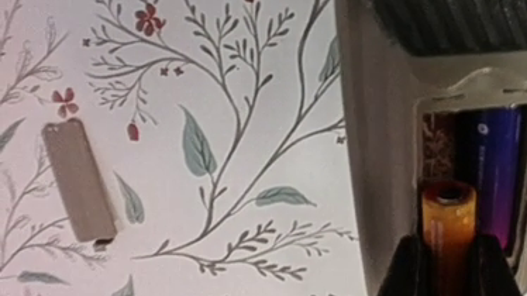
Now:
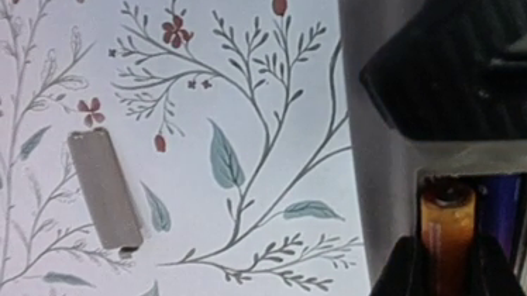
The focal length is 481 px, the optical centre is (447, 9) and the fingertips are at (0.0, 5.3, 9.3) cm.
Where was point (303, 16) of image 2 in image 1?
[272, 2]
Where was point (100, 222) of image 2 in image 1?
[74, 215]
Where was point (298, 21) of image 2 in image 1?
[267, 7]
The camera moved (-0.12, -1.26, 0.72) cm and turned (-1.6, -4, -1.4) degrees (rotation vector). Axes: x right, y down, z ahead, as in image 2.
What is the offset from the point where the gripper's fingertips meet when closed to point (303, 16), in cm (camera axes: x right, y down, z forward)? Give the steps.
Same point in image 1: (272, 2)
Lens distortion: small
Corrected for the turn = (272, 2) rotated by (1.6, 4, 1.4) degrees = (309, -15)
Disparity in y = -15 - 16 = -31 px
Pixels from centre = -15 - 9 = -24 px
Depth = (focal length * move down - pixels from centre * move ahead) / disparity = (481 * (-1.26) - (-24) * 0.72) / (-31) = (-606.06 - (-17.28)) / (-31) = -588.78 / (-31) = 19.0 cm
Right of the camera = (x - centre x) * depth / focal length = (303 - 447) * 19.0 / 481 = -5.7 cm
Down from the camera = (y - centre y) * depth / focal length = (16 - 9) * 19.0 / 481 = 0.3 cm
From the fingertips = (right, down, depth) - fingertips = (-5.7, 0.3, 19.0) - (0.0, 5.3, 9.3) = (-5.7, -5.0, 9.7) cm
Would closing now pinch that exact spot? no
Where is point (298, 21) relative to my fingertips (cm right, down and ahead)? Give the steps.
Same point in image 1: (267, 7)
Lens distortion: small
Corrected for the turn = (267, 7) rotated by (1.6, 4, 1.4) degrees = (305, -10)
Disparity in y = -10 - 21 = -31 px
Pixels from centre = -10 - 9 = -19 px
Depth = (focal length * move down - pixels from centre * move ahead) / disparity = (481 * (-1.26) - (-19) * 0.72) / (-31) = (-606.06 - (-13.68)) / (-31) = -592.38 / (-31) = 19.1 cm
Right of the camera ≈ -6.1 cm
Down from the camera ≈ 0.5 cm
From the fingertips = (right, down, depth) - fingertips = (-6.1, 0.5, 19.1) - (0.0, 5.3, 9.3) = (-6.1, -4.8, 9.8) cm
Would closing now pinch that exact spot? no
